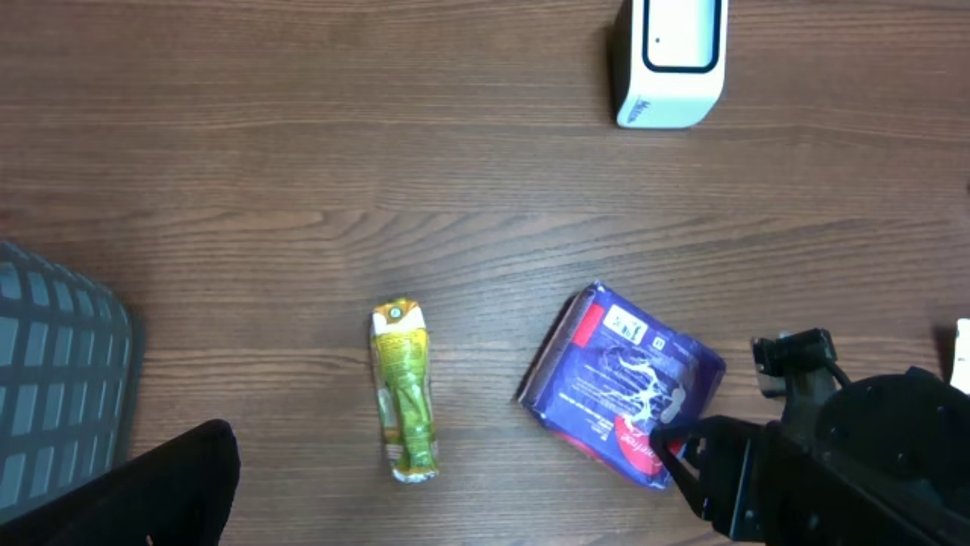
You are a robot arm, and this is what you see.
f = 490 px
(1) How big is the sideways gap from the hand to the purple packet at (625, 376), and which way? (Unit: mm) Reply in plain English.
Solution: Seen from the wrist camera, the purple packet at (625, 376) is offset from the fingertips by 108 mm to the right.
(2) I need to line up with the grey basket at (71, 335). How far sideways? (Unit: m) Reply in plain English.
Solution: With respect to the gripper tips, the lateral displacement of the grey basket at (71, 335) is 0.266 m to the left.
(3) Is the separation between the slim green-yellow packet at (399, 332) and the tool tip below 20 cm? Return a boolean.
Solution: False
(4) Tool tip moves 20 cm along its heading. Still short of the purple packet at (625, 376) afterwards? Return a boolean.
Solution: True
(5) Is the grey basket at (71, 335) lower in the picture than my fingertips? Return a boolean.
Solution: False.
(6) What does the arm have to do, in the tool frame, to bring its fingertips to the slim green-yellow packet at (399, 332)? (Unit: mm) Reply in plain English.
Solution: The fingertips will meet the slim green-yellow packet at (399, 332) after a gripper-frame move of 68 mm to the left, 134 mm down and 249 mm forward.
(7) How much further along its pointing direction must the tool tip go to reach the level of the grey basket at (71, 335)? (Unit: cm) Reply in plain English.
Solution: Looking down the gripper's axis, the fingertips are behind the grey basket at (71, 335) by 19.1 cm.
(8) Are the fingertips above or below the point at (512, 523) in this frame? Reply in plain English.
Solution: The fingertips appear above the point at (512, 523) in the frame.
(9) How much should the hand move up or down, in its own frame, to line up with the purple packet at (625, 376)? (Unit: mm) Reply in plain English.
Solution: The TCP, moving up or down in the tool frame to center on the purple packet at (625, 376), needs to go 170 mm down.
